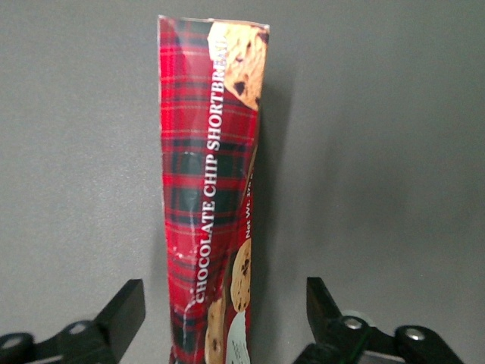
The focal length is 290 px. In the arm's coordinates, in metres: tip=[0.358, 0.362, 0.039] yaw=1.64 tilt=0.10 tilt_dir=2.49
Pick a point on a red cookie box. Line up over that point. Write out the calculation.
Red cookie box: pixel (213, 197)
Spot straight below the gripper: (222, 280)
Gap right in the picture ≈ -0.002 m
Gap up in the picture ≈ 0.054 m
Picture right, in the arm's axes = (cos(yaw), sin(yaw)) = (cos(1.64), sin(1.64)) = (-0.069, 0.998)
Picture up, in the arm's axes = (-sin(yaw), cos(yaw)) = (-0.998, -0.069)
Move = gap right × picture right + gap up × picture up = -0.002 × (-0.069, 0.998) + 0.054 × (-0.998, -0.069) = (-0.054, -0.006) m
New position = tip + move = (0.358, 0.362) + (-0.054, -0.006) = (0.304, 0.356) m
Distance to move = √((-0.054)² + (-0.006)²) = 0.054 m
Already lined up (within 0.02 m)? 0.054 ≥ 0.02, so no
